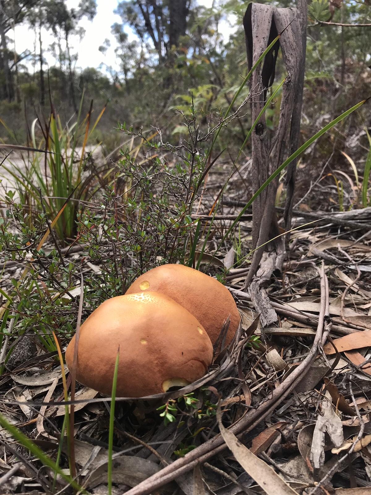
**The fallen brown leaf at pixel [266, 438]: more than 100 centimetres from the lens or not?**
no

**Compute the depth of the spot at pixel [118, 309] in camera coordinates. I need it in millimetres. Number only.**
442

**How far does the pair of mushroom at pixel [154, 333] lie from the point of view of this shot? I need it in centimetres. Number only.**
42.6

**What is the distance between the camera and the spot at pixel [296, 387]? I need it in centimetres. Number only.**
51.2

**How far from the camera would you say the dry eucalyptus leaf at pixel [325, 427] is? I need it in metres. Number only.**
0.456

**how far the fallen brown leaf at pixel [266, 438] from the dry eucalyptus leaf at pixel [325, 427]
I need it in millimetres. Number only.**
62

